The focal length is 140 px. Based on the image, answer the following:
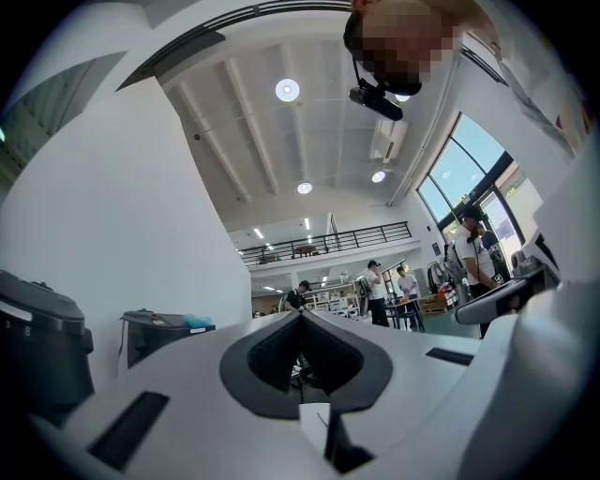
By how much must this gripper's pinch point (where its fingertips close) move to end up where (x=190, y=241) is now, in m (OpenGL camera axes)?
(-1.455, 0.058, -1.513)

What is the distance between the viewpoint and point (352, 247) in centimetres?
541.0

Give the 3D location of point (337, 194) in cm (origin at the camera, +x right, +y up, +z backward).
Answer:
(174.9, 215.0, -613.5)

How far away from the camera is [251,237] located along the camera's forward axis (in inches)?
281.90

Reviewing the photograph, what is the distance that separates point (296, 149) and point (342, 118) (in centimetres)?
192.2

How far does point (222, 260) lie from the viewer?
2.366 metres

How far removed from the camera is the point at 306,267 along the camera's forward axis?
17.139 ft

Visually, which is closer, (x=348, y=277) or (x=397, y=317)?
(x=397, y=317)

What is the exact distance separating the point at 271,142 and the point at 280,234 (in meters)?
4.425

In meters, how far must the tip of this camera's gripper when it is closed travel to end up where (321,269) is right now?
5.592

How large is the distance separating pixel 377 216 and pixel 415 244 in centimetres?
204.9

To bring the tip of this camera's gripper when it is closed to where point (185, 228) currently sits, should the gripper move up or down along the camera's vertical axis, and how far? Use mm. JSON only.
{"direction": "up", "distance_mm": 229}

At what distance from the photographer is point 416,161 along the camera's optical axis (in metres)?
3.657

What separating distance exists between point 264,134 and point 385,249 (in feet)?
20.050

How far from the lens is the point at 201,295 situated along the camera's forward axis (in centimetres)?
160.2

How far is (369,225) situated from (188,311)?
6285mm

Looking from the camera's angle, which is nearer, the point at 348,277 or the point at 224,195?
the point at 348,277

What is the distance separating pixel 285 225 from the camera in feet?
22.734

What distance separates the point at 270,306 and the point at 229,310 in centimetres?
568.7

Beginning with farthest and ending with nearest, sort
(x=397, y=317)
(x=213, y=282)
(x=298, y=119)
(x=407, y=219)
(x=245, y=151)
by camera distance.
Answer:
(x=407, y=219), (x=245, y=151), (x=298, y=119), (x=397, y=317), (x=213, y=282)

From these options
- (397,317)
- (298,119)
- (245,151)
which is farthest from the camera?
(245,151)

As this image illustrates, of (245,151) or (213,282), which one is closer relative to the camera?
(213,282)

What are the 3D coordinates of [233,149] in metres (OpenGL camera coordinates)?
(-2.292, 3.238, -4.195)

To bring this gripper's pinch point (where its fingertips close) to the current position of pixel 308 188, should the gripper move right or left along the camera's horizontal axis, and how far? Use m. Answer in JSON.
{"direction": "right", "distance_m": 0.322}

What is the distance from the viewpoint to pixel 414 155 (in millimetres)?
3554

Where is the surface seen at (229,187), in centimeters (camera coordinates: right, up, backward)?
(-295.9, 227.6, -542.0)

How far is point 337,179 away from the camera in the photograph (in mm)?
5832
